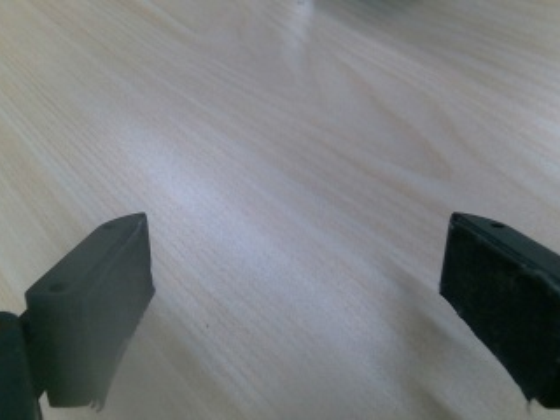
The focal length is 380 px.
What is the range offset of the surface at column 191, row 273 behind the surface at column 534, row 321 in cm? Answer: about 5.2 centimeters
does the surface at column 497, row 275 exceed 4 centimeters in distance from the camera Answer: yes
The surface at column 455, row 401 or the surface at column 410, row 37, which one's closer? Answer: the surface at column 455, row 401
